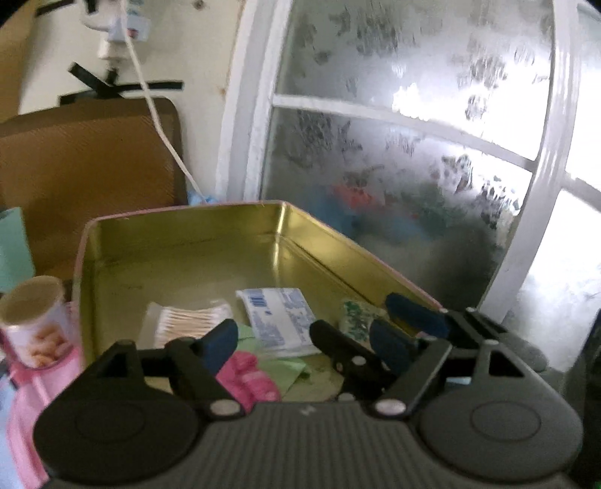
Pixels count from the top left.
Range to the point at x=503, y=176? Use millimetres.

294 millimetres

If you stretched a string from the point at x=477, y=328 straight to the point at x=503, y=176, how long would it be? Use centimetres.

23.9 centimetres

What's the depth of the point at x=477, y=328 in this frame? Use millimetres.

177 millimetres

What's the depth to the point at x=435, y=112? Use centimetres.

32.6 centimetres

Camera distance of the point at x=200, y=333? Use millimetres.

217 millimetres

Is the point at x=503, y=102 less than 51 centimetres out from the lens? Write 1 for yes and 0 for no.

1

